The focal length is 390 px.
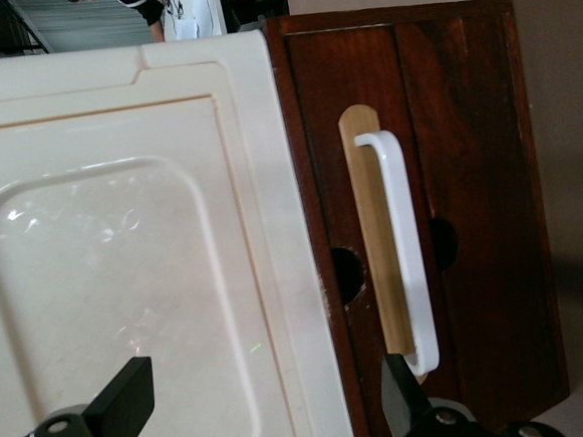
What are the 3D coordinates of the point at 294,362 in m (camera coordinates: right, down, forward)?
(0.002, 0.095, 0.256)

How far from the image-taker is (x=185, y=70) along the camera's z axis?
224 millimetres

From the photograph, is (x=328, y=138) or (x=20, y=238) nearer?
(x=20, y=238)

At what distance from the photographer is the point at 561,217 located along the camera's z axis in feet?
0.989

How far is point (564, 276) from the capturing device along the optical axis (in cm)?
31.3

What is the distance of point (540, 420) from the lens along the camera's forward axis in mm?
374

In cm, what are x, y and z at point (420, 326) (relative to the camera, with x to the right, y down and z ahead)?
(8.2, 6.9, 24.6)

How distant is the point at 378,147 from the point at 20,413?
0.250 meters

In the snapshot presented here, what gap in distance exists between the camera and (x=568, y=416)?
13.58 inches

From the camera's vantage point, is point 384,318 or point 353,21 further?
point 384,318

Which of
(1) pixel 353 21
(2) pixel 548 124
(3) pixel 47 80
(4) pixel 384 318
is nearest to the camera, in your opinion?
(3) pixel 47 80

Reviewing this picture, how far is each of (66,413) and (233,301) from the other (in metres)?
0.139

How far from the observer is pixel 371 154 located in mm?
254

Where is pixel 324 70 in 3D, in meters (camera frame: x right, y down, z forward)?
(0.021, -0.094, 0.248)

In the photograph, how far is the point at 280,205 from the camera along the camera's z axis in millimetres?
247

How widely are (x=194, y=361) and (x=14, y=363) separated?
0.094 metres

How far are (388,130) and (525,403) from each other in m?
0.253

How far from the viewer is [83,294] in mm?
219

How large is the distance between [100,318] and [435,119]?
253 millimetres

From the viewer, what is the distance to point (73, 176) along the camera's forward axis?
21.2 centimetres

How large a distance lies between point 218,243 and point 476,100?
213 millimetres

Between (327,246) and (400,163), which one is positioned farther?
(327,246)

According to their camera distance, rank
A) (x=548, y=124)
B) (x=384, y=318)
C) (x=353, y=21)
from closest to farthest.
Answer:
(x=353, y=21) < (x=384, y=318) < (x=548, y=124)
